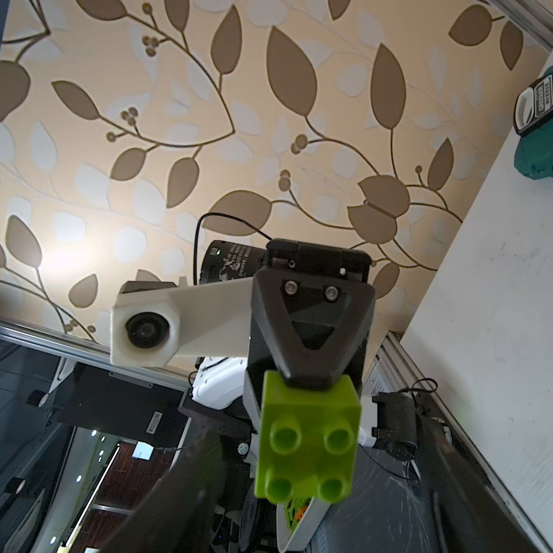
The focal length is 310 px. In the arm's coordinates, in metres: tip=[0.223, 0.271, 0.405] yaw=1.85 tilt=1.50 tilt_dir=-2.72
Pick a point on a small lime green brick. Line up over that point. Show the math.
Small lime green brick: pixel (308, 419)
Spot straight below the gripper: right of the image
Offset right in the image ≈ -0.005 m
Offset up in the image ≈ 0.011 m
Image right, in the arm's axes = (cos(yaw), sin(yaw)) = (cos(1.85), sin(1.85)) = (-0.276, 0.961)
Image up, in the arm's axes = (-sin(yaw), cos(yaw)) = (-0.961, -0.276)
Move = offset right × image right + offset up × image up = -0.005 × (-0.276, 0.961) + 0.011 × (-0.961, -0.276) = (-0.009, -0.008) m
New position = tip + move = (0.223, 0.271) + (-0.009, -0.008) = (0.214, 0.263) m
Length of the move = √((-0.009)² + (-0.008)²) = 0.012 m
Lined up to begin with (within 0.02 m)? 0.012 < 0.02, so yes
